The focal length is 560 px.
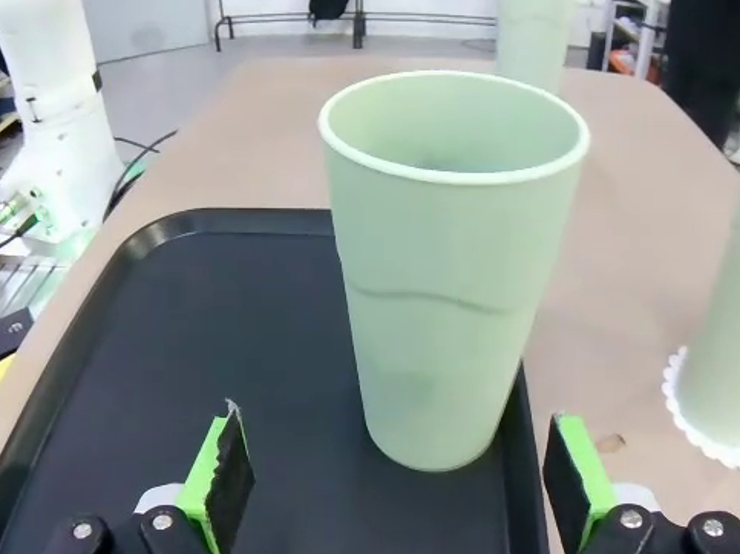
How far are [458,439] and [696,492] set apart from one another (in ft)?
0.426

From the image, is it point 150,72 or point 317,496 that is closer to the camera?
point 317,496

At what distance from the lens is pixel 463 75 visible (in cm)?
20.3

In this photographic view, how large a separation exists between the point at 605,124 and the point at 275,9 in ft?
12.071

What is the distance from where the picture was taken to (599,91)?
0.643m

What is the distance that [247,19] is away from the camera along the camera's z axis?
368.9 centimetres

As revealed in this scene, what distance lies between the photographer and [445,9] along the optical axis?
3.561 m

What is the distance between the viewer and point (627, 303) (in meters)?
0.337

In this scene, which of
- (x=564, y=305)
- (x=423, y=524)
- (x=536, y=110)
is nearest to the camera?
(x=536, y=110)

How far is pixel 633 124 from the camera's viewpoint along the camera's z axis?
561mm

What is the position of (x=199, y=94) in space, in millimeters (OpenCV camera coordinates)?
(-966, -1032, 2930)

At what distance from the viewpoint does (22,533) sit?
0.211 m

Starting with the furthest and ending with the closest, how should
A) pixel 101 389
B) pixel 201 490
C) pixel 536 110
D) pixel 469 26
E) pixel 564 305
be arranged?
1. pixel 469 26
2. pixel 564 305
3. pixel 101 389
4. pixel 536 110
5. pixel 201 490

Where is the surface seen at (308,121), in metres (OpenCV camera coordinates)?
(-0.064, -0.160, 0.556)

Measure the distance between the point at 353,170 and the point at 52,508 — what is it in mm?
218

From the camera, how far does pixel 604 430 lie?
0.263 meters

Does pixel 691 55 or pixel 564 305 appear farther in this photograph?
pixel 691 55

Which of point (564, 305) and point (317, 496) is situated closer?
point (317, 496)

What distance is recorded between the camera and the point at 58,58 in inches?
20.63

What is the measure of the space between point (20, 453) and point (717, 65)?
2.062 m

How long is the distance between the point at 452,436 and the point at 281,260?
0.611ft

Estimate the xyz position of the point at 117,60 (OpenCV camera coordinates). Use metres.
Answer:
(-1.913, -1.627, 3.675)

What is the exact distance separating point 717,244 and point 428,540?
33.8 centimetres
